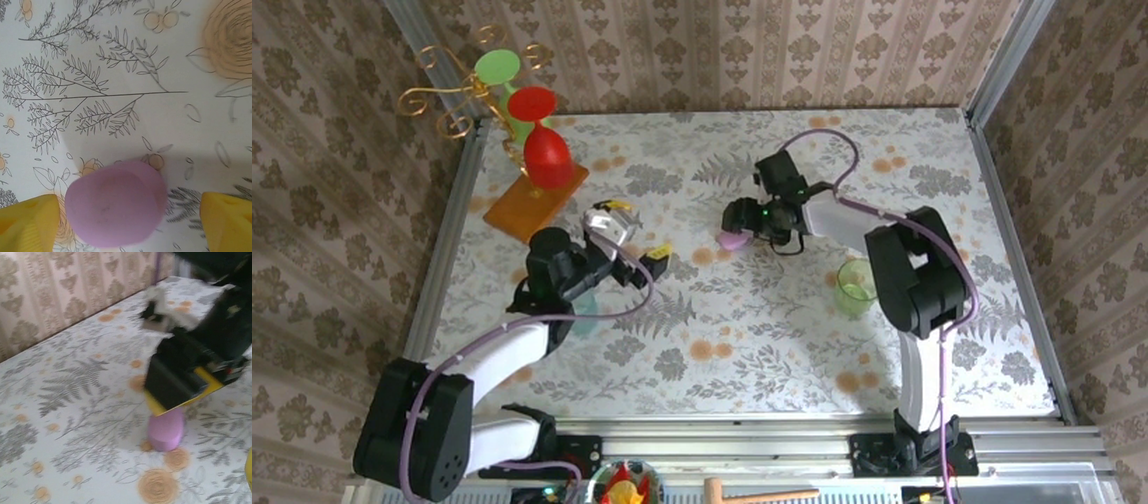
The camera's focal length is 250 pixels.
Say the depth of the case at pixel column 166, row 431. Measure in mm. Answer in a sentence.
Its depth is about 298 millimetres.
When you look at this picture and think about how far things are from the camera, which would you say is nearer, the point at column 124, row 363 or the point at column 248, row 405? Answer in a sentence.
It's the point at column 248, row 405.
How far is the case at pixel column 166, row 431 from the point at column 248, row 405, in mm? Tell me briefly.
Estimated: 134 millimetres.
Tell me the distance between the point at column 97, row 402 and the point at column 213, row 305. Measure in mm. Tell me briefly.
About 213 millimetres apart.
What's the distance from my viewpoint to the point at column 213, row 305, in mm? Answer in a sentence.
It's roughly 260 millimetres from the lens.
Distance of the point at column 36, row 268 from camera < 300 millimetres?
no
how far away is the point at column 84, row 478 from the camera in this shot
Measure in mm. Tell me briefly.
Close to 288 millimetres.
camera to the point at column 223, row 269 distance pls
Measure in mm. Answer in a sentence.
That's 223 millimetres.
